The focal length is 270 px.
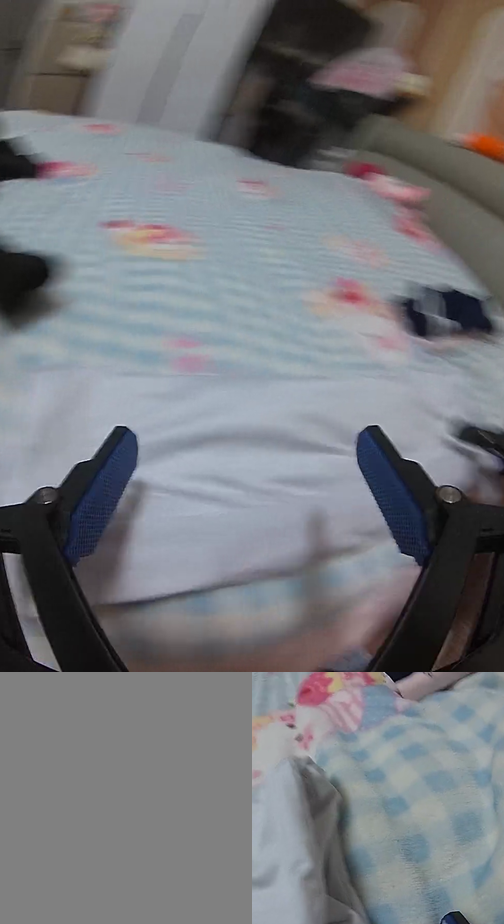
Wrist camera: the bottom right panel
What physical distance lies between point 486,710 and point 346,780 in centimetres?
11.0

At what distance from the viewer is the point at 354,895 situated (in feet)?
0.361

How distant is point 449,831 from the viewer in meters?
0.122

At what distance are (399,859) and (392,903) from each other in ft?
0.067

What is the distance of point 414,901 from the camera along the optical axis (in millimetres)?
106

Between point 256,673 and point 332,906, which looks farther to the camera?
point 256,673

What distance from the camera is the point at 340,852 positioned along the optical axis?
0.122 meters

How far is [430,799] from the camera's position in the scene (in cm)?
13.5

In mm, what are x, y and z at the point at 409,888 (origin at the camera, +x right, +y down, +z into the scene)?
(15, 38, 110)

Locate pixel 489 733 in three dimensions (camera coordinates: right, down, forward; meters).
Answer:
(0.073, -0.043, 0.157)

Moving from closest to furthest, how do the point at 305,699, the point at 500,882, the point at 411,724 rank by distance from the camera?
the point at 500,882, the point at 411,724, the point at 305,699

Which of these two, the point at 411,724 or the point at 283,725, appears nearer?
the point at 411,724

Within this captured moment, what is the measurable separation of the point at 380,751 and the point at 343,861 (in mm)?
79

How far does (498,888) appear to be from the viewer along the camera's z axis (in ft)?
0.317

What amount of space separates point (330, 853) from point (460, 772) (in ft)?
0.273

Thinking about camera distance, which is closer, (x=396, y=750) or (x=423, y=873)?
(x=423, y=873)

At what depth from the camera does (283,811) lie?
114mm

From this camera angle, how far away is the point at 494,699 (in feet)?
0.566

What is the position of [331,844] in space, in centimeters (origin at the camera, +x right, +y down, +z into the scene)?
(-2.1, 2.1, 12.1)

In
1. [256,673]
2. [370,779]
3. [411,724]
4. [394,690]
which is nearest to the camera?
[370,779]

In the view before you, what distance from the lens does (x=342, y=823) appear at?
5.29 inches

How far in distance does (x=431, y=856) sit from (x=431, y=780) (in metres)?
0.044

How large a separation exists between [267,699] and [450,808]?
0.324 metres
